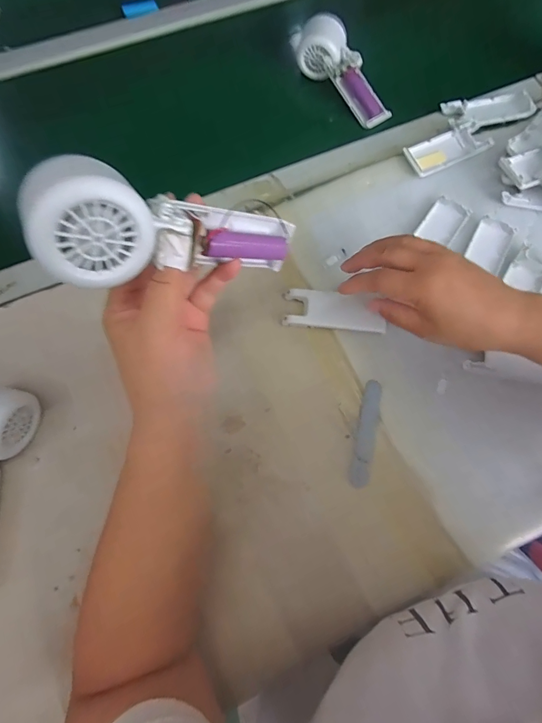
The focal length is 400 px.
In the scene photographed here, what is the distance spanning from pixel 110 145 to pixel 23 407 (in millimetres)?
511

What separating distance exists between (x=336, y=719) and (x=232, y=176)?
2.473 ft

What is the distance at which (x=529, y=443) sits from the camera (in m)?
0.367

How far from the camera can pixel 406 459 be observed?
36.8 cm

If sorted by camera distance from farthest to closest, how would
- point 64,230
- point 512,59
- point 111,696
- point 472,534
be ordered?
1. point 512,59
2. point 472,534
3. point 111,696
4. point 64,230

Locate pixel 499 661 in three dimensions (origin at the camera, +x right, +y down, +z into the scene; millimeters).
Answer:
(125, 162, 233)

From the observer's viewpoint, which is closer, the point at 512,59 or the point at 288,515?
the point at 288,515

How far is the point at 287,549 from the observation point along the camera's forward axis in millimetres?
356

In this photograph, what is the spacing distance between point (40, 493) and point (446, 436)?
370 mm

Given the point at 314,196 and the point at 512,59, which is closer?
the point at 314,196

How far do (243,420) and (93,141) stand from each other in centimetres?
57.3

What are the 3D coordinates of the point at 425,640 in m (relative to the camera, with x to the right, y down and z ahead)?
(0.094, 0.165, 0.256)

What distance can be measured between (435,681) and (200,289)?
26.8cm

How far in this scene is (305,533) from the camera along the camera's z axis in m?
0.359

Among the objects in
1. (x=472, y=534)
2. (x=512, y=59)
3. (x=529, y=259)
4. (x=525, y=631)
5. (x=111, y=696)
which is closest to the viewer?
(x=525, y=631)

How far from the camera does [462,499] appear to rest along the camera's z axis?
35.9cm

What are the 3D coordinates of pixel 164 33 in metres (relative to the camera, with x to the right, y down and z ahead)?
(-0.171, -0.530, 0.588)

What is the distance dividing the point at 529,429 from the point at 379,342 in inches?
6.16

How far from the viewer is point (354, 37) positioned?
74.9cm

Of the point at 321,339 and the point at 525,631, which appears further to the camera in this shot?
the point at 321,339

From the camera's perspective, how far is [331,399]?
388mm

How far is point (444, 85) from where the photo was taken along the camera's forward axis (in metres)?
0.694

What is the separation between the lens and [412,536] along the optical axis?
354mm
